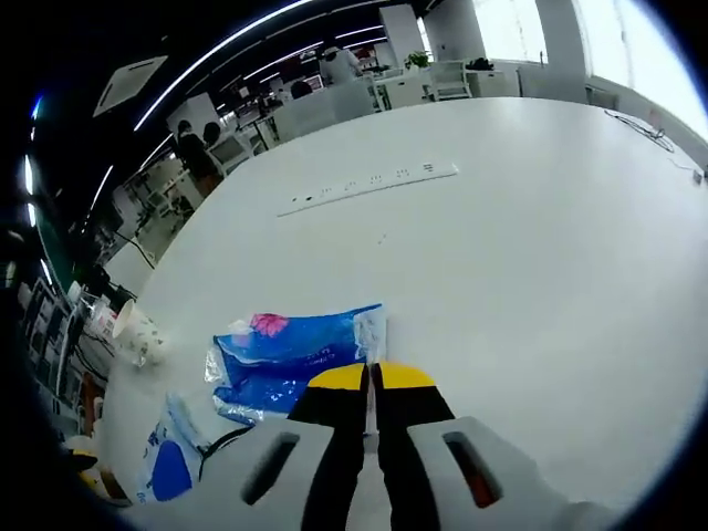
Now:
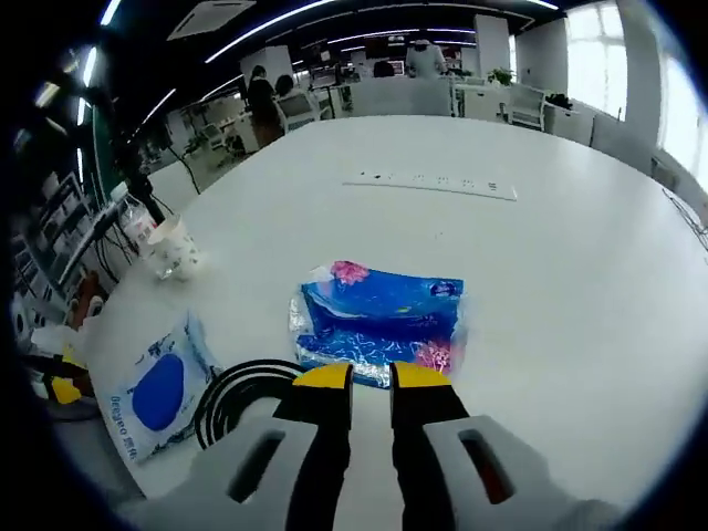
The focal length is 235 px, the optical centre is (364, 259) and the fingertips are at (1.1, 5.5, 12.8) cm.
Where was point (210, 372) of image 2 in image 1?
[199, 451]
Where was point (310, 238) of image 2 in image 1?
[258, 284]
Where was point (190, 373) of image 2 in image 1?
[188, 455]
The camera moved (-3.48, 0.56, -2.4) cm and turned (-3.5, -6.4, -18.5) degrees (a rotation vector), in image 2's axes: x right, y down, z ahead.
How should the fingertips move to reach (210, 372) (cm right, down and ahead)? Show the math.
In image 1: (199, 451)
Lens distortion: too large to triangulate
Depth ≈ 17.0 cm
Right of the camera ≈ -14.8 cm
Down from the camera ≈ 10.9 cm
Offset = (right, down, depth) - fingertips = (-14.8, 10.9, 17.0) - (1.1, 5.5, 12.8) = (-15.9, 5.4, 4.2) cm
Is that point where the fingertips would close? no
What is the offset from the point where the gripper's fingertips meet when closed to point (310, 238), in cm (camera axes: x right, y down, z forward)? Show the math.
In image 1: (258, 284)
Lens distortion: too large to triangulate
Depth ≈ 31.5 cm
Right of the camera ≈ -7.4 cm
Down from the camera ≈ -2.9 cm
Offset = (right, down, depth) - fingertips = (-7.4, -2.9, 31.5) - (1.1, 5.5, 12.8) = (-8.5, -8.4, 18.7) cm
Is that point where the fingertips would close? no
